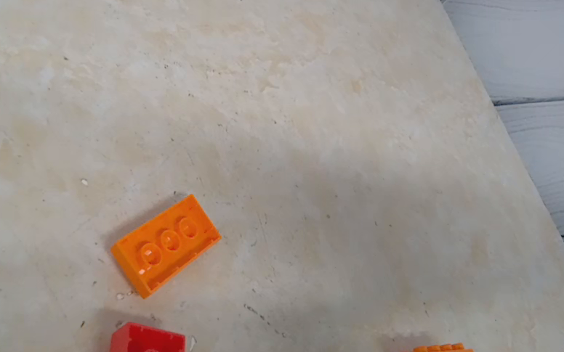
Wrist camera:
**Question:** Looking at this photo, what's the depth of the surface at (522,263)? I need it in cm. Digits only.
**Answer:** 59.9

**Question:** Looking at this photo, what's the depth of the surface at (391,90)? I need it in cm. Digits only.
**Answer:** 58.0

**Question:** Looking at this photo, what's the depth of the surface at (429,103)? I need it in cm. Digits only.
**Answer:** 63.8

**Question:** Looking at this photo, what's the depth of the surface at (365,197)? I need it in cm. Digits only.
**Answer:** 44.3

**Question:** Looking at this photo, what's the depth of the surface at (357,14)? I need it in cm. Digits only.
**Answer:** 61.8

